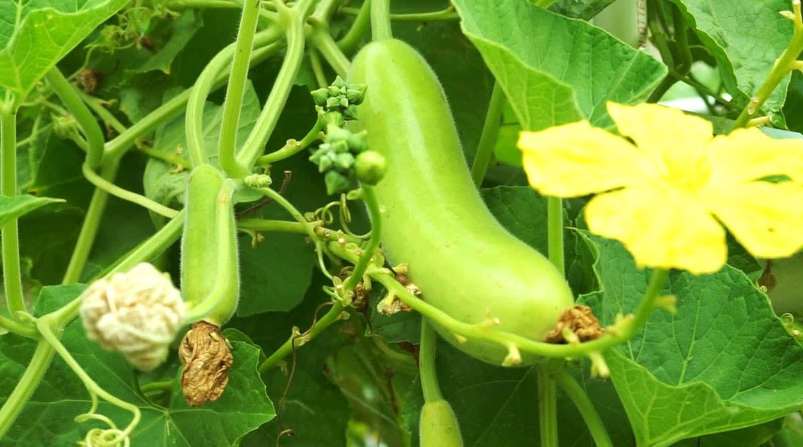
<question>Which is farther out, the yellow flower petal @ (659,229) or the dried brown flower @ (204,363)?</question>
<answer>the dried brown flower</answer>
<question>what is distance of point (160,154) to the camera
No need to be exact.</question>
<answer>0.73 metres</answer>
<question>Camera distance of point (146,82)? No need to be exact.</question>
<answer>0.78 metres</answer>
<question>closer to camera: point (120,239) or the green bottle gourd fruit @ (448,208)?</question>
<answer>the green bottle gourd fruit @ (448,208)</answer>
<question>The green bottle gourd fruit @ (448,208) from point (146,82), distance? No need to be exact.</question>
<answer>0.28 metres</answer>
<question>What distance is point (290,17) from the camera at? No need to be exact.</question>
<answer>0.66 metres</answer>
